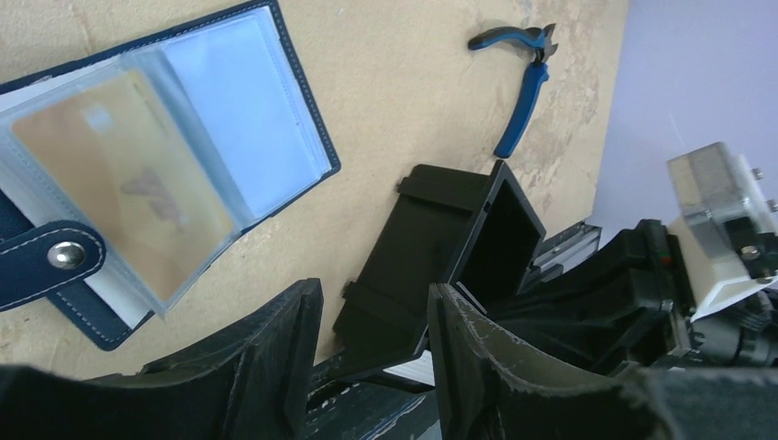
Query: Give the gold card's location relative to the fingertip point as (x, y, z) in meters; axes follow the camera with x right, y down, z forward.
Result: (-0.108, -0.057, 0.007)
